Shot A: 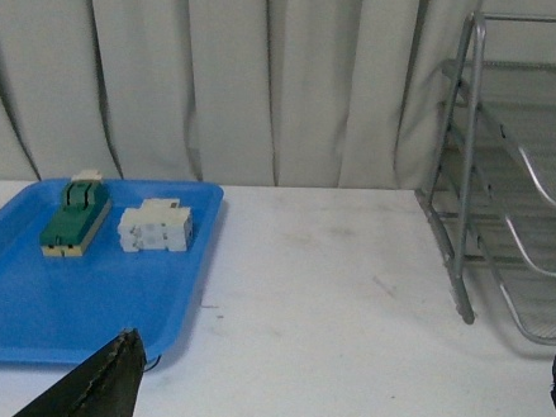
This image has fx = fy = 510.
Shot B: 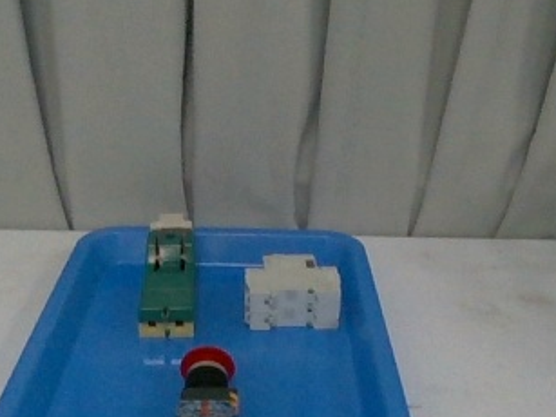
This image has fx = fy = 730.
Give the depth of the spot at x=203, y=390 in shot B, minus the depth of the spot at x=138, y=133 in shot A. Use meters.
-0.233

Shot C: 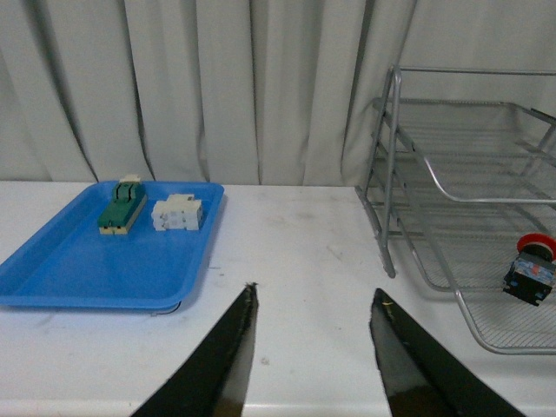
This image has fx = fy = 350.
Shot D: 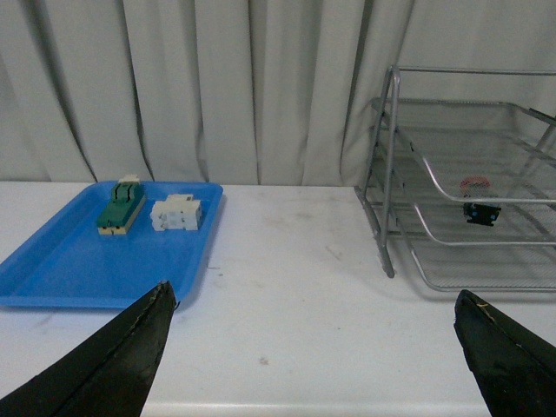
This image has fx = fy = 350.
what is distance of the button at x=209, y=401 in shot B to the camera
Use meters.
0.449

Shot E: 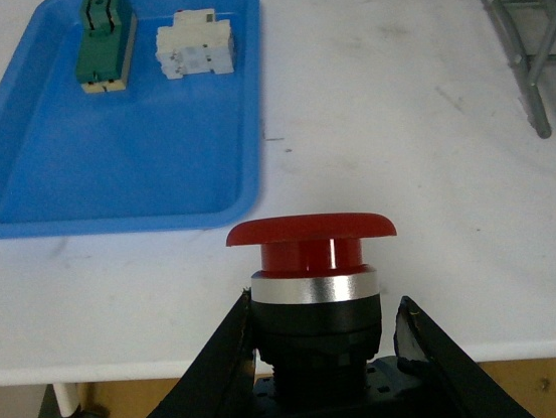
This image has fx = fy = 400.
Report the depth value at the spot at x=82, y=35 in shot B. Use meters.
0.625

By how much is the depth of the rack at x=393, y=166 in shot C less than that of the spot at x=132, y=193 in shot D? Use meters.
0.122

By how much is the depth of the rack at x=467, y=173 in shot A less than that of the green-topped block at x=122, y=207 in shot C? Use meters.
0.101

